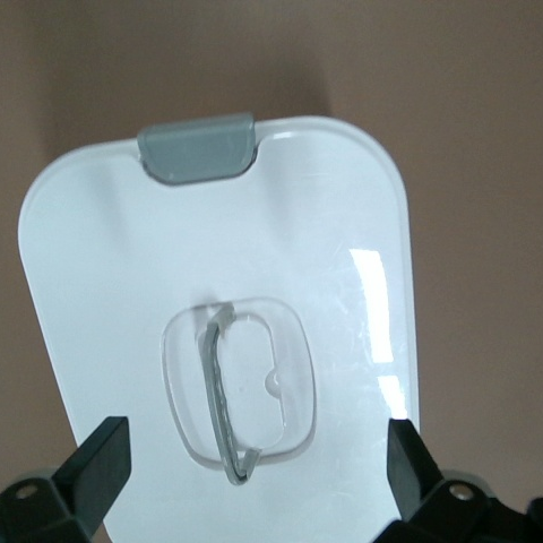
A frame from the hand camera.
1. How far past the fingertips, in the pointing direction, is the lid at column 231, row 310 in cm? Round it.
about 12 centimeters
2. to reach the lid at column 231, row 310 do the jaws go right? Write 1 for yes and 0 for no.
0
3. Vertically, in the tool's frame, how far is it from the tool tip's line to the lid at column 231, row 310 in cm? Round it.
up 3 centimeters
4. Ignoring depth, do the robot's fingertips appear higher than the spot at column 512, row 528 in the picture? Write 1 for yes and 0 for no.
1
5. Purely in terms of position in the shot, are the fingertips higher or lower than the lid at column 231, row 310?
lower
